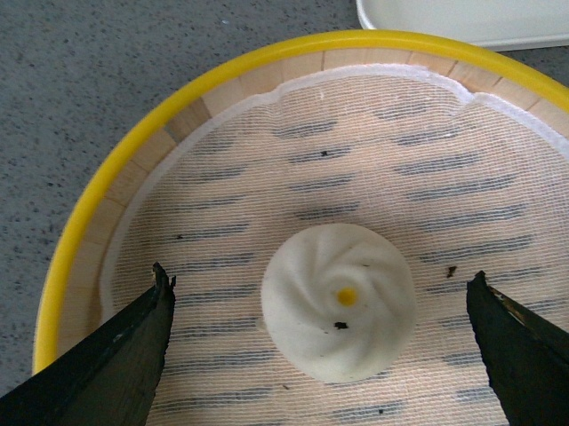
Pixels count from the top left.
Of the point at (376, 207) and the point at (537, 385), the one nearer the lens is the point at (537, 385).
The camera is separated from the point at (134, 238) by one hundred forty-four millimetres.
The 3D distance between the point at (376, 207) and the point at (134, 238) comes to one hundred two millimetres.
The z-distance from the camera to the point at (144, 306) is eighty-three millimetres.
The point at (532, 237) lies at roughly one hundred forty-six millimetres from the camera.
